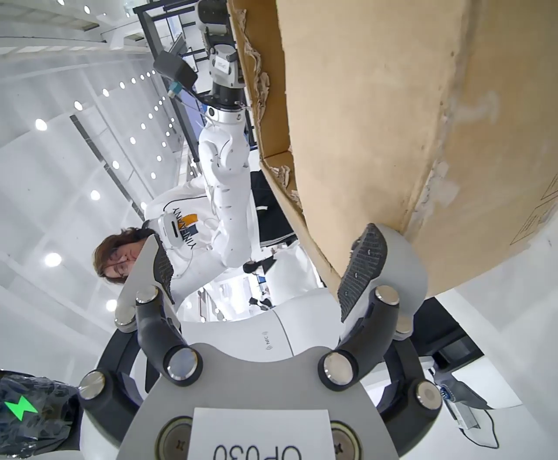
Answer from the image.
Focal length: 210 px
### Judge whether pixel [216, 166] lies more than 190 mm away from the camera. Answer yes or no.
yes

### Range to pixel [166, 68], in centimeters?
Seen from the camera, pixel [166, 68] lies at a depth of 30.4 cm.

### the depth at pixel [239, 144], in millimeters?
From the lens, pixel [239, 144] is about 435 mm away.

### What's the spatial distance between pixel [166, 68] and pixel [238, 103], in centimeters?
In the real scene, pixel [166, 68] and pixel [238, 103] are separated by 12.5 cm, point to point.

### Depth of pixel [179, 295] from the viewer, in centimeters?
In this image, the depth of pixel [179, 295] is roughly 59.4 cm.

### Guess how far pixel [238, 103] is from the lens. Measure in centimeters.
The depth of pixel [238, 103] is 38.4 cm.

